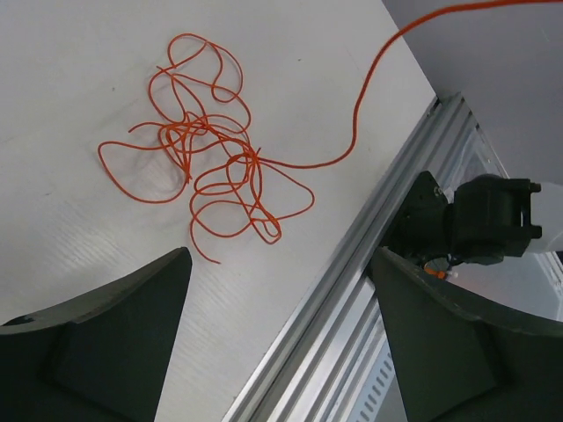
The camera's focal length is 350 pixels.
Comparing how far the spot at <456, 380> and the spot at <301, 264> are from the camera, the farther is the spot at <301, 264>.
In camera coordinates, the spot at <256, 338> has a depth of 32.2 centimetres.
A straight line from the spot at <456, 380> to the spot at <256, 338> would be 26.4 centimetres long.
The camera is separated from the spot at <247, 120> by 35.0 centimetres.
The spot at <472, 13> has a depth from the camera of 52.2 centimetres.
